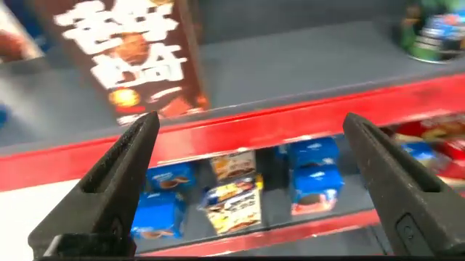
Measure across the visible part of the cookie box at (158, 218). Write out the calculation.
Actual size: about 10.1 cm
Edge pixels: (158, 192), (158, 238)
Apparent size = 238 - 192 = 46 px
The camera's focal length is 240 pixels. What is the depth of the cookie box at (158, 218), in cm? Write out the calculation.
Distance = focal length * actual size / apparent size = 240 * 10.1 / 46 = 52.7 cm
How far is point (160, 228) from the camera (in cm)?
48.9
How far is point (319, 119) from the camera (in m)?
0.24
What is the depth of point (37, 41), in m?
0.33
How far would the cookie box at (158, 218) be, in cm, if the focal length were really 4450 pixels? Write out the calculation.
Distance = focal length * actual size / apparent size = 4450 * 10.1 / 46 = 977.1 cm
